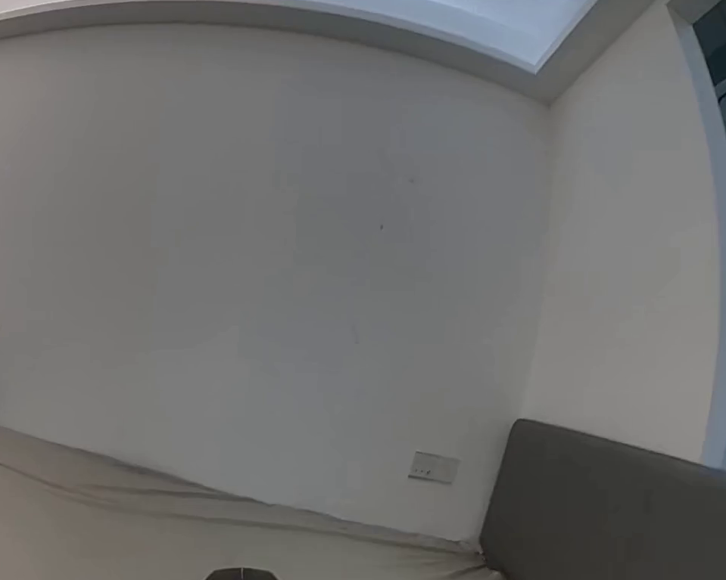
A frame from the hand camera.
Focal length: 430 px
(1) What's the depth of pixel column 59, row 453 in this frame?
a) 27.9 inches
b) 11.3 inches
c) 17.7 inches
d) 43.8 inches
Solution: d
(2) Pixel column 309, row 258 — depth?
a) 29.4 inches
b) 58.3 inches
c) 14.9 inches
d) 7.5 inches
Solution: b
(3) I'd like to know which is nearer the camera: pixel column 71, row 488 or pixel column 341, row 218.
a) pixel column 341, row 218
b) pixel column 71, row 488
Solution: b
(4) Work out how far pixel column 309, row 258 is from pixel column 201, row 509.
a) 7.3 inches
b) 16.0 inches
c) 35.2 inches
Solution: c
